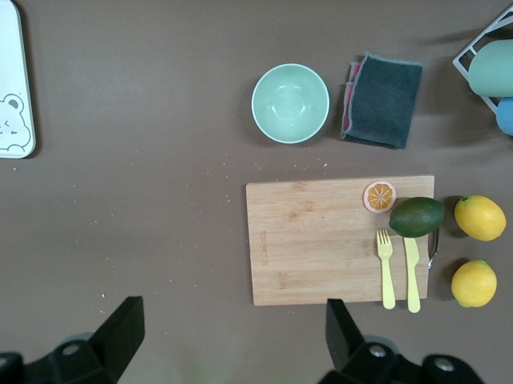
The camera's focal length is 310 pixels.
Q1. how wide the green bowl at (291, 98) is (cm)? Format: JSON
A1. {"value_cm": 11.9}

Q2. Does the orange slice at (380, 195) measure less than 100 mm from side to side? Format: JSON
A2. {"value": true}

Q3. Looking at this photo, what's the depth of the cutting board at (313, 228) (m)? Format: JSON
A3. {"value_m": 0.558}

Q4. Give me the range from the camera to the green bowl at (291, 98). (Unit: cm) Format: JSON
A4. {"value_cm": 51.4}

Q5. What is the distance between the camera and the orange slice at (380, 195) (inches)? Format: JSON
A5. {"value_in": 21.2}

